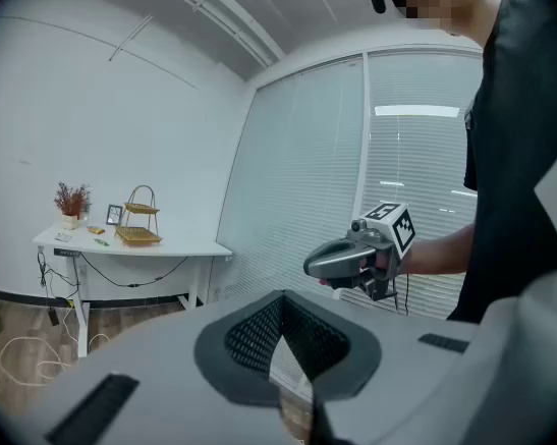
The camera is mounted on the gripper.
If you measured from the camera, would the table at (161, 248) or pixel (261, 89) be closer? the table at (161, 248)
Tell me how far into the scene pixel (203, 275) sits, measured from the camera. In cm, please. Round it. 135 centimeters
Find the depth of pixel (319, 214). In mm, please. 817 millimeters
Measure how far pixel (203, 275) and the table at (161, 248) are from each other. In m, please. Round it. 0.67 meters
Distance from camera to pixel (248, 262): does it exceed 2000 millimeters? no
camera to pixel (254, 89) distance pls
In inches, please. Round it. 52 inches
